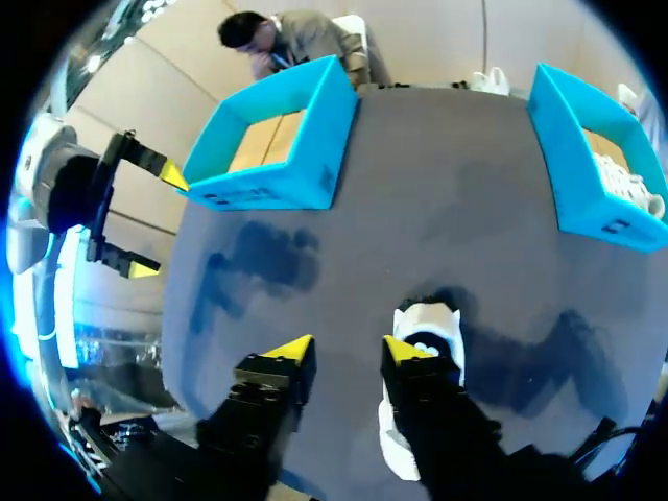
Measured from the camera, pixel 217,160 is 48.5 cm away.
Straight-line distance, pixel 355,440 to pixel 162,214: 190.6 cm.
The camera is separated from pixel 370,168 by 37.5 cm.
